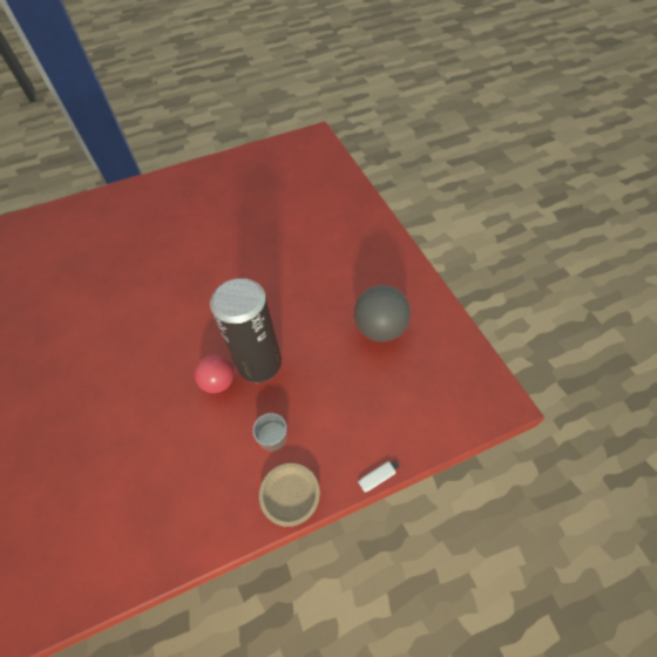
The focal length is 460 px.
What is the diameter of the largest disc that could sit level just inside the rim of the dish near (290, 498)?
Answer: 2 in
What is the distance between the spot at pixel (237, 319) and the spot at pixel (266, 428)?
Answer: 6 in
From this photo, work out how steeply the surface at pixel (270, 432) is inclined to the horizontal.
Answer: 0°
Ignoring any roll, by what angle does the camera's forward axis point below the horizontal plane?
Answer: 57°
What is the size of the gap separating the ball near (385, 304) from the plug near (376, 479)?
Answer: 5 in
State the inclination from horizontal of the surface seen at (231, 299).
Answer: 0°
